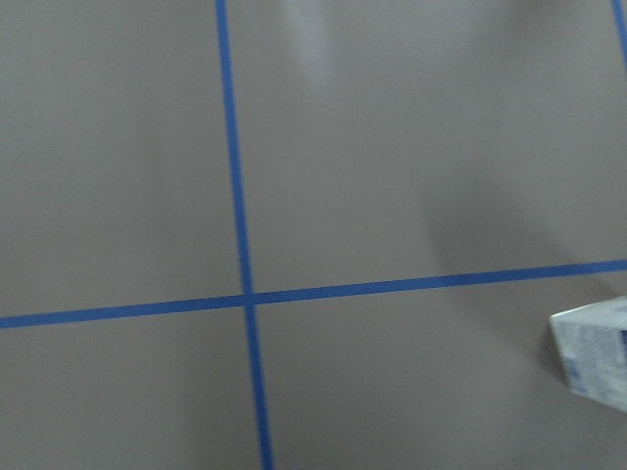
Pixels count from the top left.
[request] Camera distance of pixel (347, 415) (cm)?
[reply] about 39.3 centimeters
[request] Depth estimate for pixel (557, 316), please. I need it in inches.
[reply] about 15.4 inches
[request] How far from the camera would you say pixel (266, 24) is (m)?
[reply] about 0.432 meters
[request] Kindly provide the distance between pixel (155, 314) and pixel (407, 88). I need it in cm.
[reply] about 30.8 centimeters
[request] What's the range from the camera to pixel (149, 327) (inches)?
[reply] about 16.1 inches
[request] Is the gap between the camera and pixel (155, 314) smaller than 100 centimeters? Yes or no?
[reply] yes
